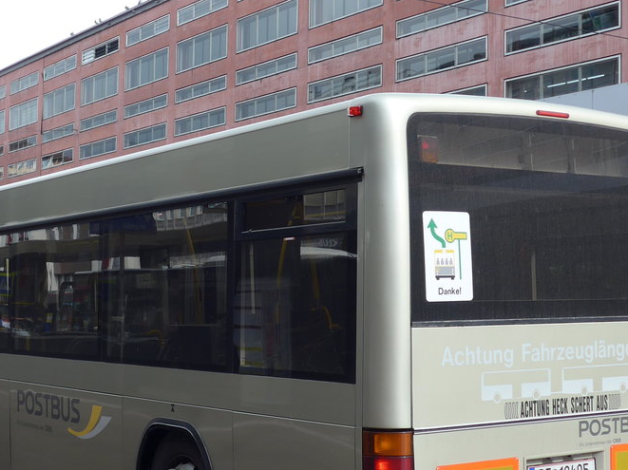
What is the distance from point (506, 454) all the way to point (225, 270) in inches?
73.9

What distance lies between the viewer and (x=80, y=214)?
7.95 meters

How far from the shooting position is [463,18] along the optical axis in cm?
4849

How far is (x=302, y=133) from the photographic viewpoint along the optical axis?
5879mm

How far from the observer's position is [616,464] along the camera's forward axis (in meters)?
6.14

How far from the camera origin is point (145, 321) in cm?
707

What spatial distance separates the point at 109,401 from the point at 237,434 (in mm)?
1614

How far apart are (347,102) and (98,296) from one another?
275 centimetres

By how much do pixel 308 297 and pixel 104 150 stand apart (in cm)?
6881

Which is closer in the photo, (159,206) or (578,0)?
(159,206)

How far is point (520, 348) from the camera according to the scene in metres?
5.78

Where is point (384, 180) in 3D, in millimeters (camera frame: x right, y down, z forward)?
(340, -262, 5373)

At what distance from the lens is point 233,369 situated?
621 centimetres

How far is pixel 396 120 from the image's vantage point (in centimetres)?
544

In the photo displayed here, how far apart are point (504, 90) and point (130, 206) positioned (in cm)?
4152

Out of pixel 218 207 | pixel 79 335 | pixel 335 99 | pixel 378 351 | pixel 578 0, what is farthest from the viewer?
pixel 335 99

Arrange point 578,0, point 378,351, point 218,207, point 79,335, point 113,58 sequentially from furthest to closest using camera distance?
point 113,58 > point 578,0 > point 79,335 > point 218,207 > point 378,351

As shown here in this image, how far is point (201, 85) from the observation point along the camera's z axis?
63.6 meters

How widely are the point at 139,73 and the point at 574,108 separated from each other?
213 feet

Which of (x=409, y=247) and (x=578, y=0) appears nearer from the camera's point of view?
(x=409, y=247)

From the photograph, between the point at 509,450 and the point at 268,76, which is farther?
the point at 268,76

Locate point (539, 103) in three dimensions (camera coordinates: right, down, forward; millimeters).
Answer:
(1280, -751, 6367)

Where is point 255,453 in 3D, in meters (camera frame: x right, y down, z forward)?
(-0.33, 1.21, 6.01)
